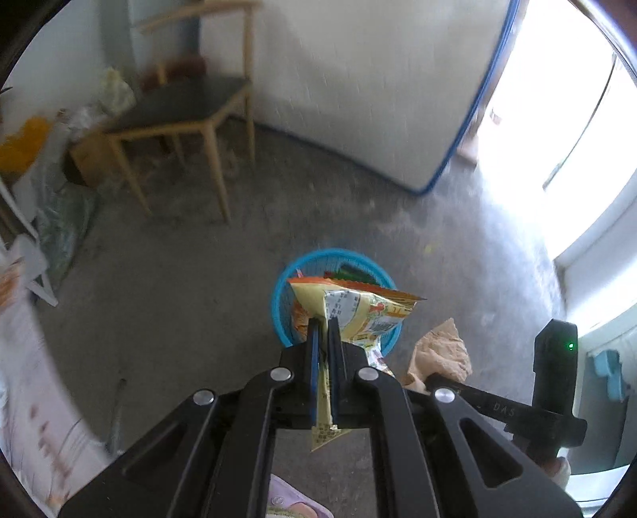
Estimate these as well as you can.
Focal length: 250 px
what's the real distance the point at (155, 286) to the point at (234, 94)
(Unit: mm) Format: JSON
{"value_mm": 611}

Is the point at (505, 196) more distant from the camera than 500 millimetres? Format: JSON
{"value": true}

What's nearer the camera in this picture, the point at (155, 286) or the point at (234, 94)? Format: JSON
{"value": "point at (234, 94)"}

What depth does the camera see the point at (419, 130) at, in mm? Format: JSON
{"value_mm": 756}

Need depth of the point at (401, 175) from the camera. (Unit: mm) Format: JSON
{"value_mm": 939}

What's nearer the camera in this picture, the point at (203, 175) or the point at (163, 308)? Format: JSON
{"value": "point at (163, 308)"}

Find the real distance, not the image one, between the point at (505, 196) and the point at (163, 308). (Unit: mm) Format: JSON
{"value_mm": 1765}

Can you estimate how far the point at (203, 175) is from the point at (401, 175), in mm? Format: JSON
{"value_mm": 830}

